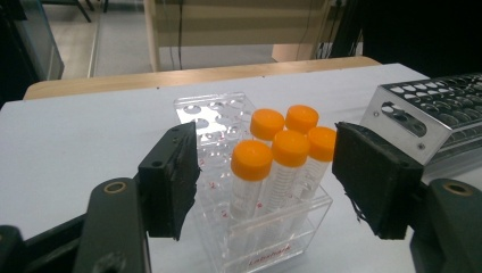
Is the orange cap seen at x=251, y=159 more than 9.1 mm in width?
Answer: yes
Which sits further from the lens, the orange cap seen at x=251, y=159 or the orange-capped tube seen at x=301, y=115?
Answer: orange-capped tube
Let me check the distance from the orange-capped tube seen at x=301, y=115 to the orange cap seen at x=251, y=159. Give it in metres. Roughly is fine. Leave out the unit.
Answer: 0.05
